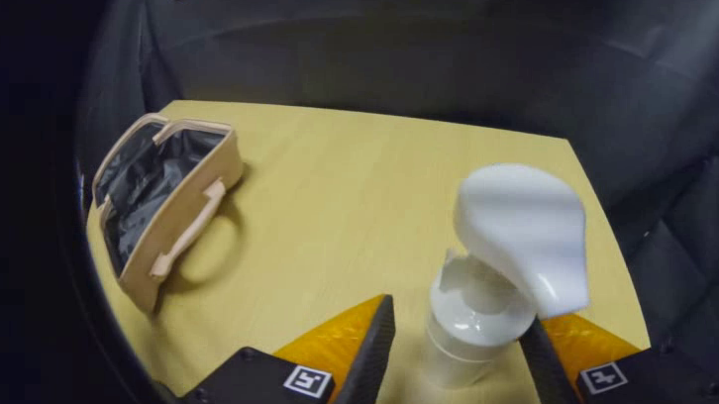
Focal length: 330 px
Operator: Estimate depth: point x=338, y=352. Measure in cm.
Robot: 10.2cm
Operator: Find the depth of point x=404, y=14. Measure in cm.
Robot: 48.0cm
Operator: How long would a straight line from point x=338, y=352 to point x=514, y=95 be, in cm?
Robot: 58.4cm
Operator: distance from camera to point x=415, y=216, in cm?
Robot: 35.6cm
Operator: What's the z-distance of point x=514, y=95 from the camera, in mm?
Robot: 522mm
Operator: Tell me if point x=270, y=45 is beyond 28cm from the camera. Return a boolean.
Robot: true
